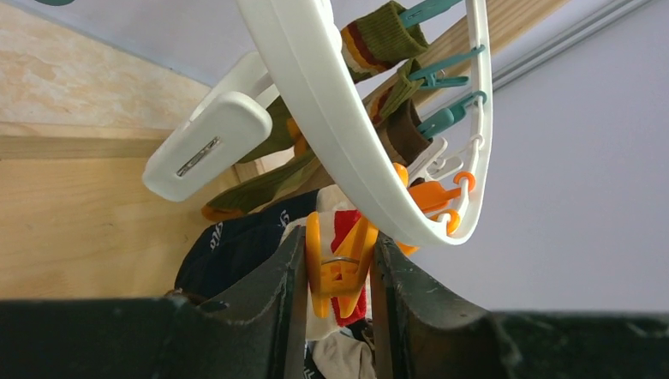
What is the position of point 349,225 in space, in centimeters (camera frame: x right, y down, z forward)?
(0.6, 1.3, 13.5)

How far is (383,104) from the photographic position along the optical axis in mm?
335

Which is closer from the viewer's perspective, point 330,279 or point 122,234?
point 330,279

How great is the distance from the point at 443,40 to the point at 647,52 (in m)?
0.52

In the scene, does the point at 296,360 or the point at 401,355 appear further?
the point at 296,360

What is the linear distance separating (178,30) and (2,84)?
23.5cm

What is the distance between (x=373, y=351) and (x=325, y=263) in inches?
18.96

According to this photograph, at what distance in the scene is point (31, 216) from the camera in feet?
1.24

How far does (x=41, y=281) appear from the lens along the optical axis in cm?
36.1

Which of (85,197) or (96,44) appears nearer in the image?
(85,197)

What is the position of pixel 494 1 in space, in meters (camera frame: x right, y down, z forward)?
(0.147, -0.173, 0.334)

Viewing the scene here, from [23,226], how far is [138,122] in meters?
0.20

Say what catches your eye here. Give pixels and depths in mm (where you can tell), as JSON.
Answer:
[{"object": "dangling orange plastic clip", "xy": [337, 277], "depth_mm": 130}, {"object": "large white plastic oval hanger", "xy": [331, 110]}]

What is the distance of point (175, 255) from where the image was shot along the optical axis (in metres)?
0.47

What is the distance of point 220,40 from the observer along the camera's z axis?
59.3 centimetres

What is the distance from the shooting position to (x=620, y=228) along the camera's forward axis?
0.61 meters

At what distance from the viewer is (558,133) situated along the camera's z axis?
701 millimetres

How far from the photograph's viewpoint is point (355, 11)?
0.60m
